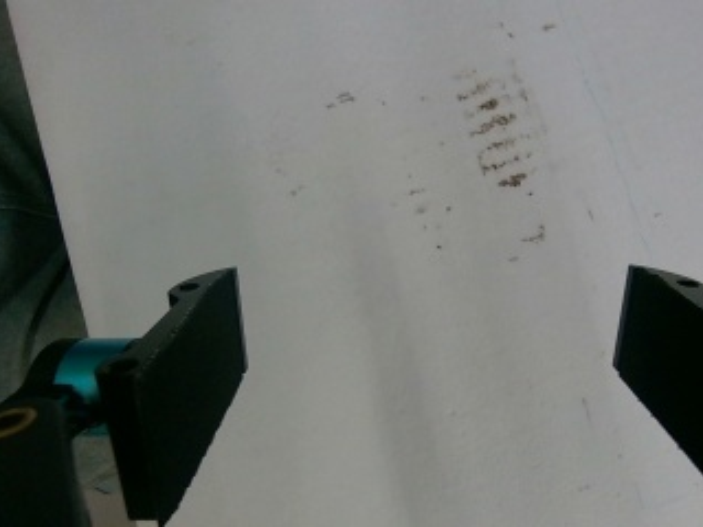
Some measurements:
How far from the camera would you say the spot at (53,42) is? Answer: approximately 10.6in
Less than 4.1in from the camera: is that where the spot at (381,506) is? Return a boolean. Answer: false
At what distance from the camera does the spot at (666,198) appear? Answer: approximately 10.2in
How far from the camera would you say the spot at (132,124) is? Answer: approximately 10.4in
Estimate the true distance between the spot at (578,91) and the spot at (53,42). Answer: approximately 11.6in
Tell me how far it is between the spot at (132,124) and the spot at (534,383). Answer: approximately 10.2in
